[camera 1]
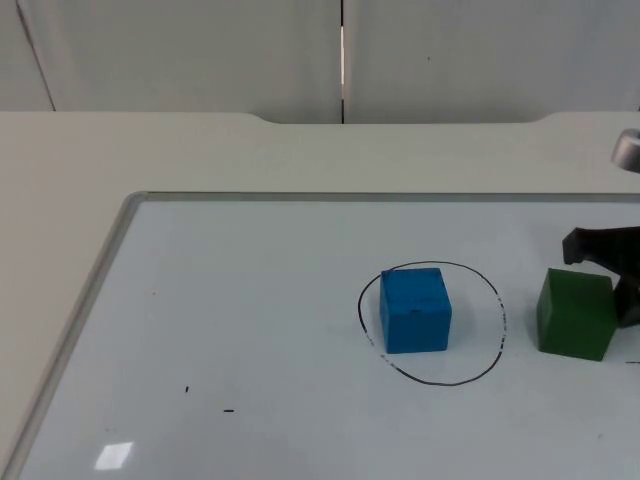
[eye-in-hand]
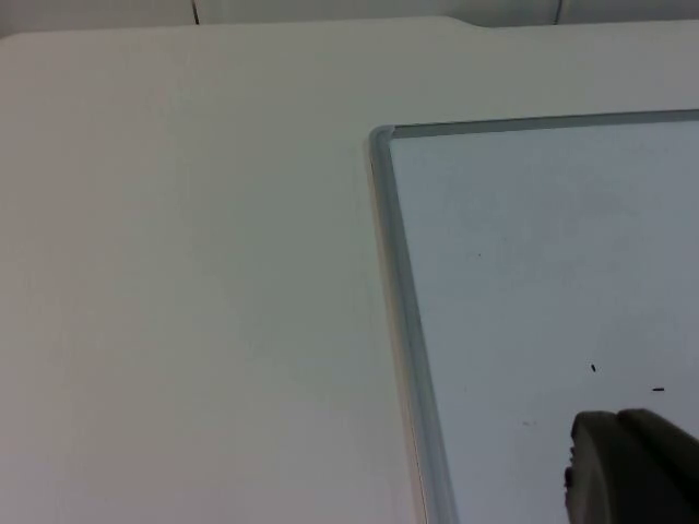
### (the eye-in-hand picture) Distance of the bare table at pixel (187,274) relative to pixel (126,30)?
35.2 cm

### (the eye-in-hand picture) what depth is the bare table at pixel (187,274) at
48.8 cm

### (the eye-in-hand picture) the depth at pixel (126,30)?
70.3 cm

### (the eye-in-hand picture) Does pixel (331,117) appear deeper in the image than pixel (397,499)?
Yes

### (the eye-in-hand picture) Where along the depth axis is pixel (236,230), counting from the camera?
51.9 cm

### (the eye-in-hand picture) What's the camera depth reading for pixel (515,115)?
62.9 cm

